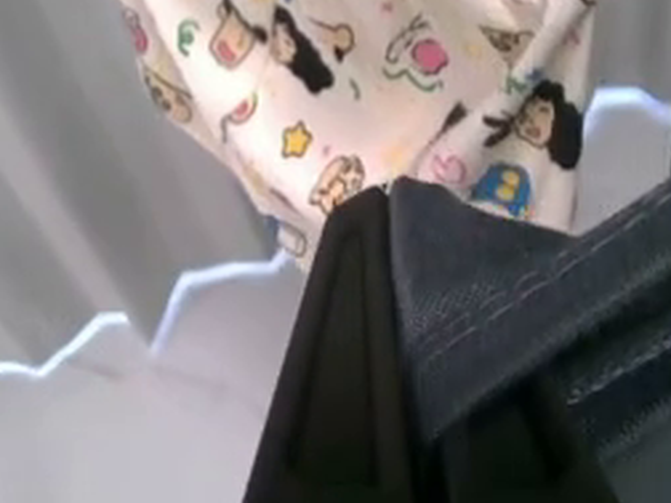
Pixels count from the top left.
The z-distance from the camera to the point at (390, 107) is 0.5 metres.
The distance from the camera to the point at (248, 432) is 1.3 metres.
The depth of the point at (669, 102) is 1.5 metres.
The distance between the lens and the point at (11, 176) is 1.2 metres.
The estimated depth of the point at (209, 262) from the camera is 1.5 metres.
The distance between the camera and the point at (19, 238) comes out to 1.3 metres.
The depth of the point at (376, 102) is 0.5 metres.
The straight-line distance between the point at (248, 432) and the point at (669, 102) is 0.9 metres.
